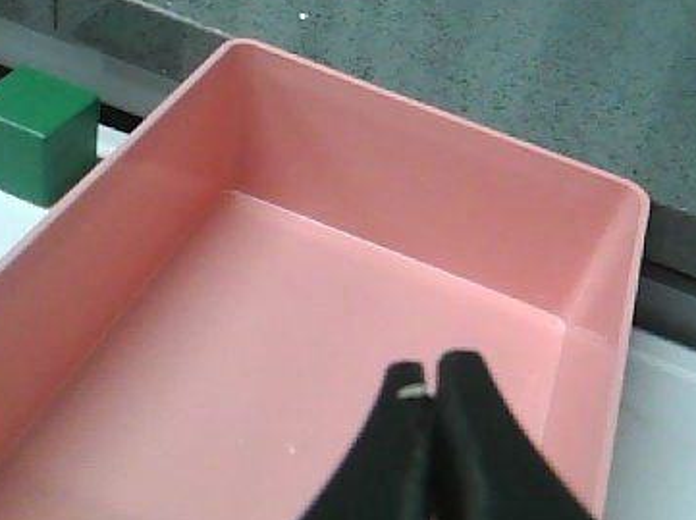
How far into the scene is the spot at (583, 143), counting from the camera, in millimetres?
519 millimetres
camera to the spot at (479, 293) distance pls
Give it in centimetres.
54.6 centimetres
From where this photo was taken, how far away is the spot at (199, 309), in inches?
19.6 inches
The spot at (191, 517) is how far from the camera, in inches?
16.4 inches
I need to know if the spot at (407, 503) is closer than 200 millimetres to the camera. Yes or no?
Yes
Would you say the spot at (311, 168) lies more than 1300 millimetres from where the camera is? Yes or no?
No
